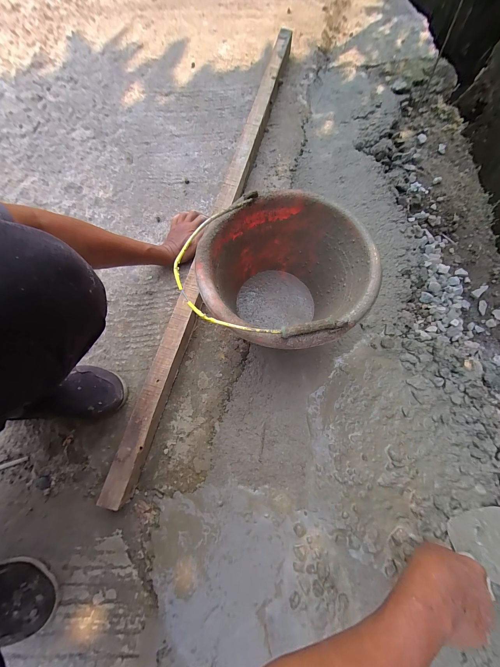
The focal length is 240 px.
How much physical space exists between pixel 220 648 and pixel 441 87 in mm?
1598

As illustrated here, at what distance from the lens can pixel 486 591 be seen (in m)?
0.301

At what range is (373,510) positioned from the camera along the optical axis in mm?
449

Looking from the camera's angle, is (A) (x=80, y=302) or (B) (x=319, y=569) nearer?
(A) (x=80, y=302)

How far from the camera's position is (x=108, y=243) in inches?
17.78

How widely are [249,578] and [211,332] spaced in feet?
1.511

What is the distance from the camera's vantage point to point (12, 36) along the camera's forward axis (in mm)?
874

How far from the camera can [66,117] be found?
2.469 feet

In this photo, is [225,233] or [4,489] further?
[4,489]

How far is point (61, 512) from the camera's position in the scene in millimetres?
473

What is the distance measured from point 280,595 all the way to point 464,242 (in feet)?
3.156

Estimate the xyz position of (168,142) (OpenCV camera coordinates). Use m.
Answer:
(-0.241, -0.565, 0.720)

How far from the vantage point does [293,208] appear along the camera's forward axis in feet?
1.460

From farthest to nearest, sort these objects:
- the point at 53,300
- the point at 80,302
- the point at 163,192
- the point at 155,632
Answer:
1. the point at 163,192
2. the point at 155,632
3. the point at 80,302
4. the point at 53,300

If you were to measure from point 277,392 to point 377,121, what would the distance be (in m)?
0.891

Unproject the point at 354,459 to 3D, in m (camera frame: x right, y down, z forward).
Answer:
(0.199, 0.241, 0.465)

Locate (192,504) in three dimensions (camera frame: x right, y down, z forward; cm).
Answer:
(-10.9, 32.8, 46.6)

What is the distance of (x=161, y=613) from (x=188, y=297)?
57.0 centimetres

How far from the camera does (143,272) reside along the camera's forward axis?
1.972 feet

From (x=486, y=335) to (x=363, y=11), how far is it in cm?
150.0

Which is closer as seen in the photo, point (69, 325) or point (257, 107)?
point (69, 325)

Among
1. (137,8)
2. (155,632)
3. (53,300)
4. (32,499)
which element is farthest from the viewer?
(137,8)

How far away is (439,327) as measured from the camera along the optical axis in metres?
0.608
